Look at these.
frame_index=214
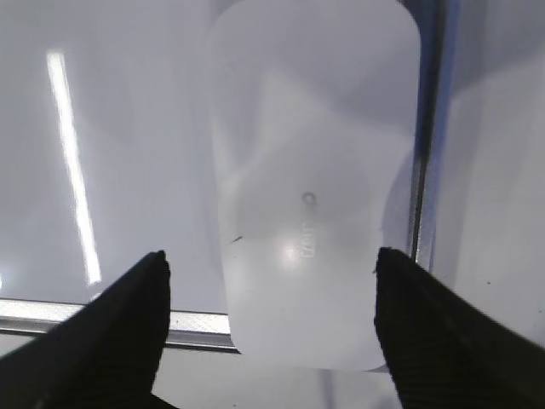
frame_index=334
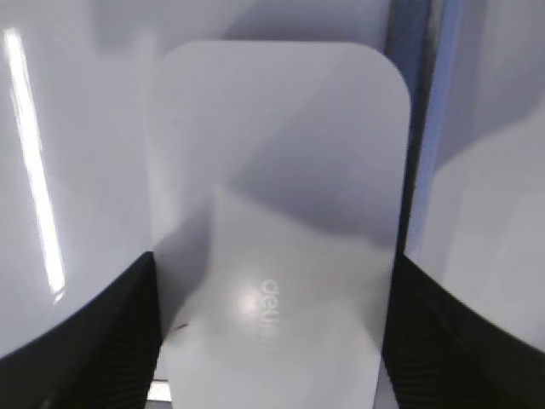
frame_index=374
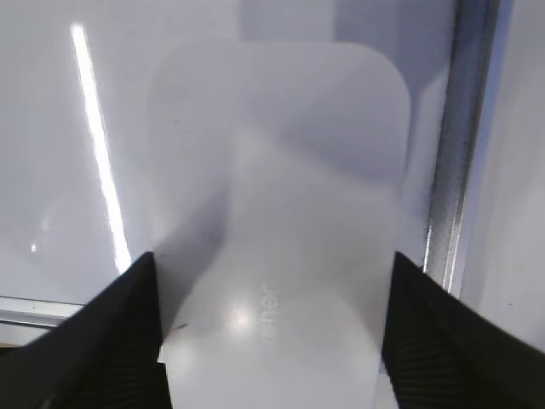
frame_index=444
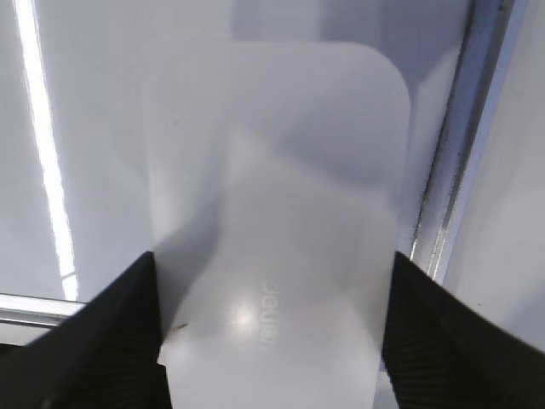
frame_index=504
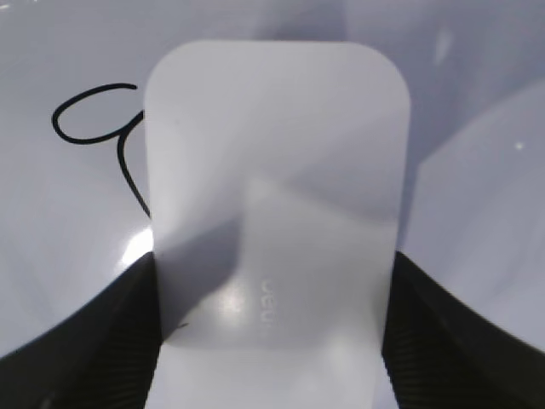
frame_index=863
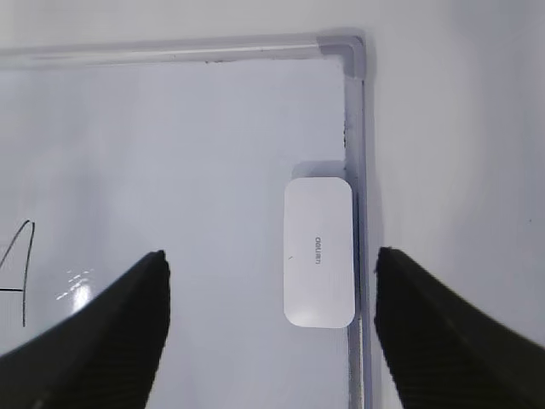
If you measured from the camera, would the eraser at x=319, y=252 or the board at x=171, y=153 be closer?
the eraser
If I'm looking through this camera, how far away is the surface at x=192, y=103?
~435 mm
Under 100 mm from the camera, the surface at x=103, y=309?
yes
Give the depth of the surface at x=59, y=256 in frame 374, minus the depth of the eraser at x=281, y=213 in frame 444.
142 mm
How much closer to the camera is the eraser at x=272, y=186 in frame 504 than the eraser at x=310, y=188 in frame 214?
37 mm
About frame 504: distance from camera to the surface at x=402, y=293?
~96 mm
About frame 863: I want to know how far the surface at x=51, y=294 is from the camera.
~425 mm
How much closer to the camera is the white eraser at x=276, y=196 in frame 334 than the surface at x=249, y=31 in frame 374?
75 mm
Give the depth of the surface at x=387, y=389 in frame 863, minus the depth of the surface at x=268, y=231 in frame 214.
233 mm
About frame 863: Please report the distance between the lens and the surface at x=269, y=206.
~408 mm
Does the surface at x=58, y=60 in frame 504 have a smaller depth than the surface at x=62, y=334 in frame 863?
no
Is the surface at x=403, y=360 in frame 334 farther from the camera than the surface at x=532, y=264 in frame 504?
no
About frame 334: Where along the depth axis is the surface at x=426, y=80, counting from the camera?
~118 mm
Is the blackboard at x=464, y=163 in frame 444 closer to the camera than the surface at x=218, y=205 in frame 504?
no
